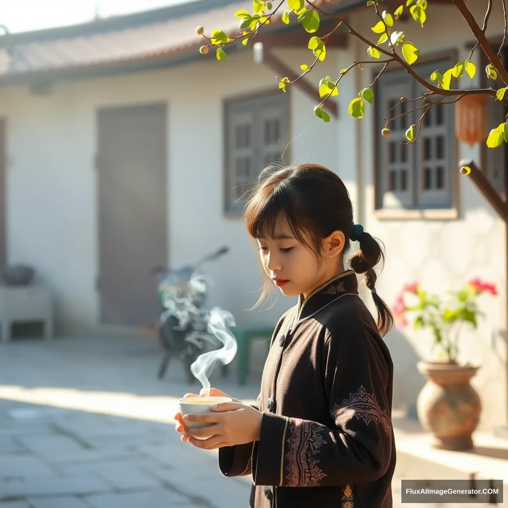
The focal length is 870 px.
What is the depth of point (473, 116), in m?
4.910
